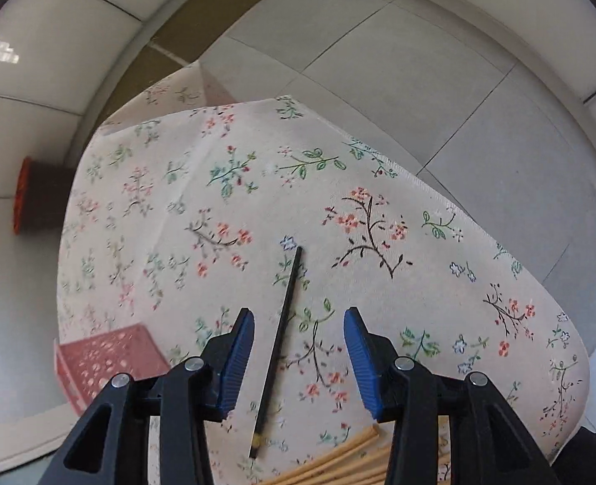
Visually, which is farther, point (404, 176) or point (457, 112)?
point (457, 112)

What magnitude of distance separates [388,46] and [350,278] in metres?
0.49

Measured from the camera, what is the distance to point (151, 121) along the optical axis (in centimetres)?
21.1

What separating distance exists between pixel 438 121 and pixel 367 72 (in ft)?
0.53

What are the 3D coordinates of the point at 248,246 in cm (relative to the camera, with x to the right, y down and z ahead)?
(-3.5, 0.3, 17.9)

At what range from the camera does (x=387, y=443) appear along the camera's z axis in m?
0.14

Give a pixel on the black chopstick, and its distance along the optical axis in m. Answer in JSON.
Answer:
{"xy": [278, 348], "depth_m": 0.172}

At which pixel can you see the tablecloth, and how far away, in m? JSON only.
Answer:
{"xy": [386, 176], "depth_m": 0.168}

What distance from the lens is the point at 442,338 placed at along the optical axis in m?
0.14

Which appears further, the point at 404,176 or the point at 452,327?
the point at 404,176

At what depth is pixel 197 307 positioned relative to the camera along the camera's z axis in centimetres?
19.7

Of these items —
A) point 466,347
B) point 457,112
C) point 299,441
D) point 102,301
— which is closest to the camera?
point 466,347

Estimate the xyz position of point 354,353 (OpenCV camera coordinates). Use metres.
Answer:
(0.024, 0.047, 0.101)

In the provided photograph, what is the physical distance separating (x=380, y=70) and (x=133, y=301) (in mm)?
530

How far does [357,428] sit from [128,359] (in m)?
0.20

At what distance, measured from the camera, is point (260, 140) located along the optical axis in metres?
0.17

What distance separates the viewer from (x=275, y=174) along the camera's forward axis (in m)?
0.17

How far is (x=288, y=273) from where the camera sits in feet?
0.55

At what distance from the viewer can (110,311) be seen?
0.811 feet
